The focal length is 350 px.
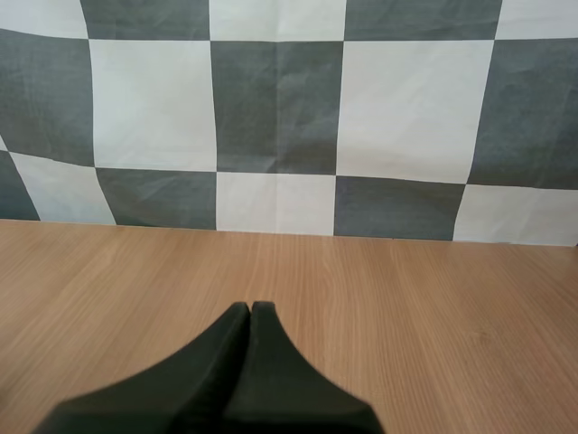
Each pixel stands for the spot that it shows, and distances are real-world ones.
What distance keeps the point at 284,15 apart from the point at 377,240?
0.958 feet

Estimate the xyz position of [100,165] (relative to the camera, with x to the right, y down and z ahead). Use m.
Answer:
(-0.253, -0.074, 0.462)

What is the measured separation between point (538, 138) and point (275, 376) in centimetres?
44.4

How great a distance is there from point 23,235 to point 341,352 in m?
0.43

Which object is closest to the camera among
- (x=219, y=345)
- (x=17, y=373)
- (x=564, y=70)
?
(x=219, y=345)

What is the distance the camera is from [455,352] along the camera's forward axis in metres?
0.30

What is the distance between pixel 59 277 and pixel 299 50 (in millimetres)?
369

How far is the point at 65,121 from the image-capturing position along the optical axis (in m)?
0.45

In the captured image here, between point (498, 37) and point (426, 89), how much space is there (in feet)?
0.27

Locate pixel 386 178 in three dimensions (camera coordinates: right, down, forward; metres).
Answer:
(0.120, -0.053, 0.437)

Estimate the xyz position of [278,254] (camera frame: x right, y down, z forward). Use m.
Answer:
(-0.015, 0.041, 0.425)

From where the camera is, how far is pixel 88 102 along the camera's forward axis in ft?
1.45

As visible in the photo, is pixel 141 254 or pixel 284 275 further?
pixel 141 254

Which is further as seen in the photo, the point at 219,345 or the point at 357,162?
the point at 357,162

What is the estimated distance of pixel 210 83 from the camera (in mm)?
426

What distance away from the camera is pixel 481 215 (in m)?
0.44

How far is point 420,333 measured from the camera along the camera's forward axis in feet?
1.04

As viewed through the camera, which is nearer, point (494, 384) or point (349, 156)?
point (494, 384)

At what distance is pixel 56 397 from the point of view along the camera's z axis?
0.25 m

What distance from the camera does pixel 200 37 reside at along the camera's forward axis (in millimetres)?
409

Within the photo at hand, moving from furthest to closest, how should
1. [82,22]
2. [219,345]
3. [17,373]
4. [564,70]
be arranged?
[82,22] > [564,70] > [17,373] > [219,345]

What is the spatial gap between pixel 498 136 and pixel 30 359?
50.7 cm

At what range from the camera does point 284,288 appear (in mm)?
370
